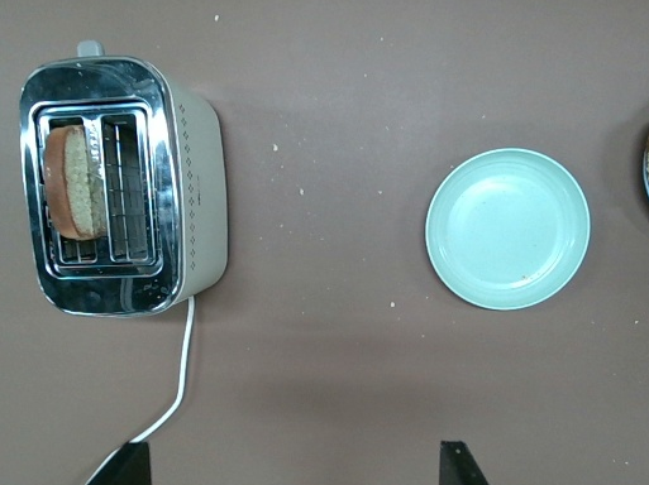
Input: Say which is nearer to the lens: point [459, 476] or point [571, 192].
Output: point [459, 476]
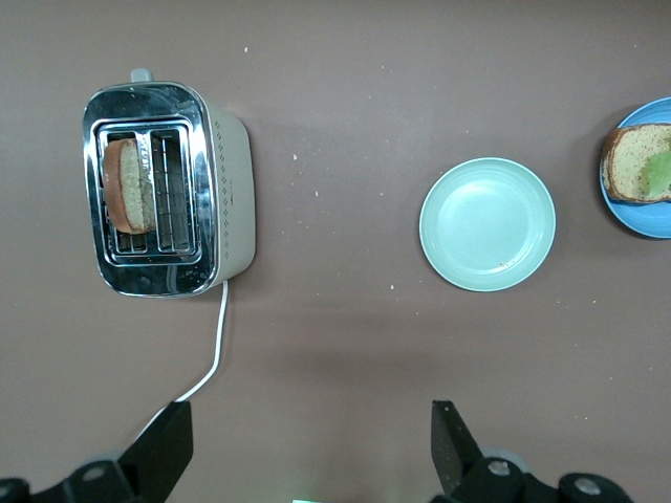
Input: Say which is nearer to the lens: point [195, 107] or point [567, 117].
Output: point [195, 107]
